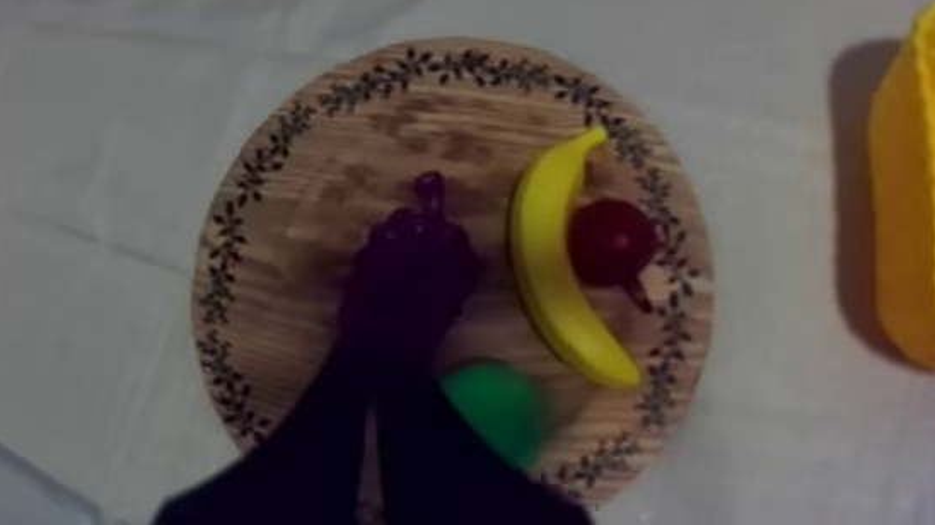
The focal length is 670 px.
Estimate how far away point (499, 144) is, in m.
0.392
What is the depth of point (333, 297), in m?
0.386
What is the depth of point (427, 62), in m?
0.407
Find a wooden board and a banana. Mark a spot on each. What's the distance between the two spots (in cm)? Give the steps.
Wooden board: at (451, 104), depth ≈ 40.1 cm
Banana: at (570, 326), depth ≈ 32.6 cm
Offset in the image plane ≈ 13.4 cm
Depth offset = 40.1 - 32.6 = 7.5 cm
Distance = √(offset in the image plane² + depth offset²) = √(13.4² + 7.5²) = 15.4 cm
